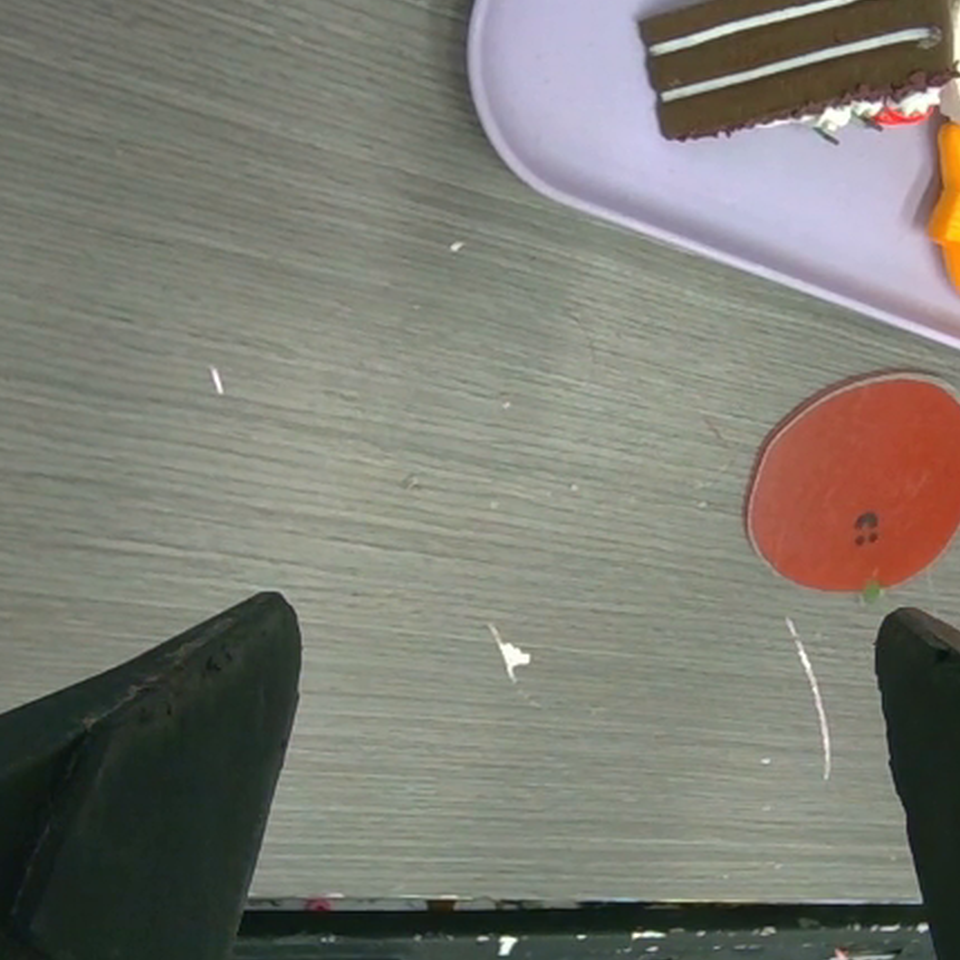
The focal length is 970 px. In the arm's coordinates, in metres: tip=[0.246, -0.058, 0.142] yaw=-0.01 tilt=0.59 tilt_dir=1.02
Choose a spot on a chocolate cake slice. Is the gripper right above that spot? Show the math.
Chocolate cake slice: at (818, 48)
Where the gripper would land: (432, 407)
Gap right in the image ≈ 0.088 m
Gap up in the image ≈ 0.089 m
Image right, in the arm's axes = (cos(yaw), sin(yaw)) = (cos(-0.01), sin(-0.01)) = (1.000, -0.010)
Image up, in the arm's axes = (-sin(yaw), cos(yaw)) = (0.010, 1.000)
Move = gap right × image right + gap up × image up = 0.088 × (1.000, -0.010) + 0.089 × (0.010, 1.000) = (0.089, 0.088) m
Target = tip + move = (0.246, -0.058) + (0.089, 0.088) = (0.335, 0.030) m
Distance to move = √(0.089² + 0.088²) = 0.125 m
Lined up (within 0.02 m)? 0.125 ≥ 0.02, so no
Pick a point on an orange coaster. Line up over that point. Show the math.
Orange coaster: at (865, 483)
Where the gripper would land: (432, 407)
Gap right in the image ≈ 0.140 m
Gap up in the image ≈ -0.038 m
Image right, in the arm's axes = (cos(yaw), sin(yaw)) = (cos(-0.01), sin(-0.01)) = (1.000, -0.010)
Image up, in the arm's axes = (-sin(yaw), cos(yaw)) = (0.010, 1.000)
Move = gap right × image right + gap up × image up = 0.140 × (1.000, -0.010) + (-0.038) × (0.010, 1.000) = (0.140, -0.039) m
Target = tip + move = (0.246, -0.058) + (0.140, -0.039) = (0.386, -0.097) m
Distance to move = √(0.140² + (-0.039)²) = 0.145 m
Lined up before the move (within 0.02 m)? 0.145 ≥ 0.02, so no
